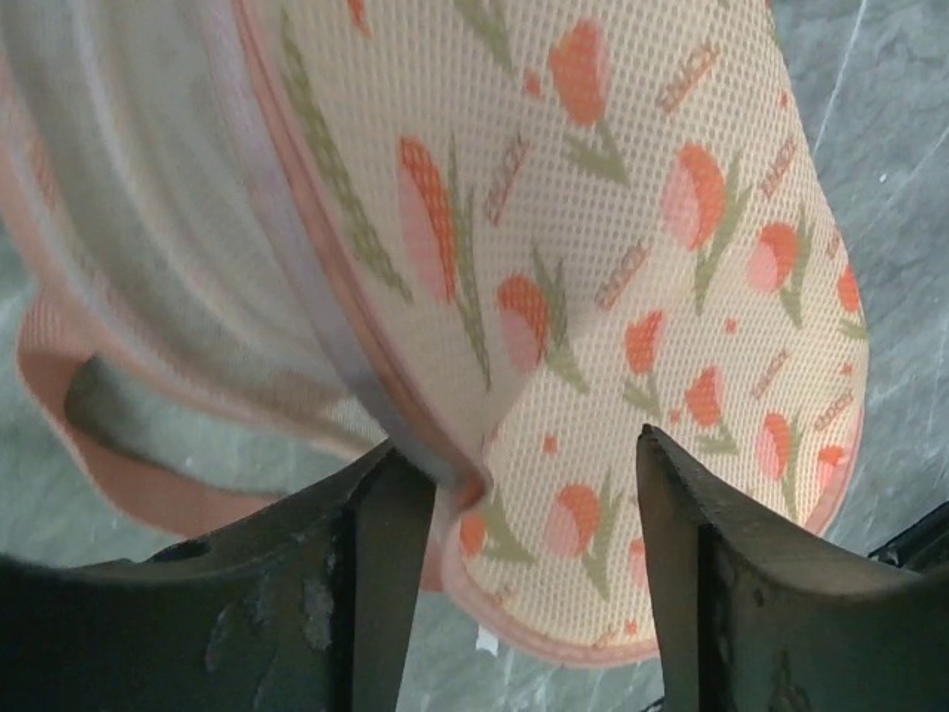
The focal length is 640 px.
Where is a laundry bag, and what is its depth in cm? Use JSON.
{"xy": [439, 226], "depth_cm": 13.6}
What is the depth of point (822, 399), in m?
0.26
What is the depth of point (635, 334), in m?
0.19
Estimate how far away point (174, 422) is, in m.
0.16
